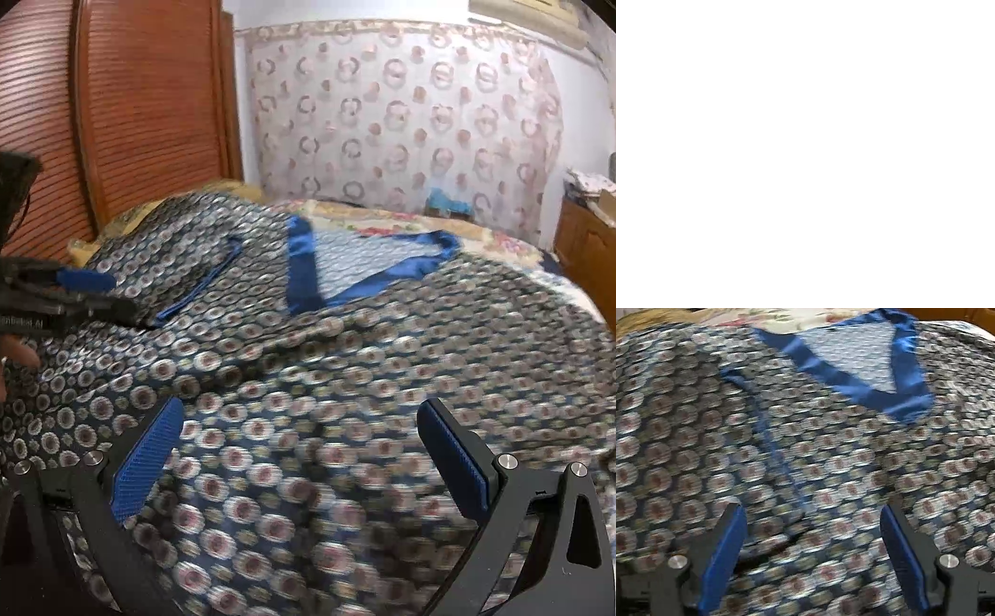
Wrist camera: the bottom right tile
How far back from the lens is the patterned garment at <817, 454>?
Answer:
20.3cm
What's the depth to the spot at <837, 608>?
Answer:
13.2cm
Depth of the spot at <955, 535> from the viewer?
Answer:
15.7cm
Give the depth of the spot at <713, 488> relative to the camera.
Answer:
17.2cm
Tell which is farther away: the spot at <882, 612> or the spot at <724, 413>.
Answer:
the spot at <724, 413>
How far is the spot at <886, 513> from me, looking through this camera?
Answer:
10.9cm
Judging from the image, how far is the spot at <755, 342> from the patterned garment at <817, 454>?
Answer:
17.7cm
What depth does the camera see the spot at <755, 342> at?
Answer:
29.2cm
